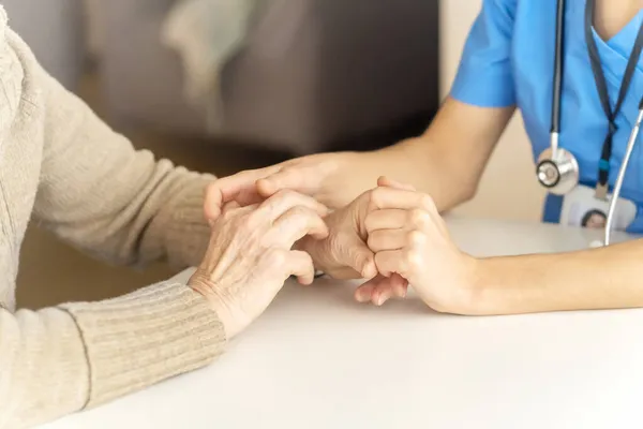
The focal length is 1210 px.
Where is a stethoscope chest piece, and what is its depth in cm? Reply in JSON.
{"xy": [557, 171], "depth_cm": 105.1}
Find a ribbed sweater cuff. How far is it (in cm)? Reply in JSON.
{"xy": [145, 339], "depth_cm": 82.3}
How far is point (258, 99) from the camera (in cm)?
125.0
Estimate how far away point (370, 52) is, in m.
1.371
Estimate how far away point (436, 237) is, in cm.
88.8
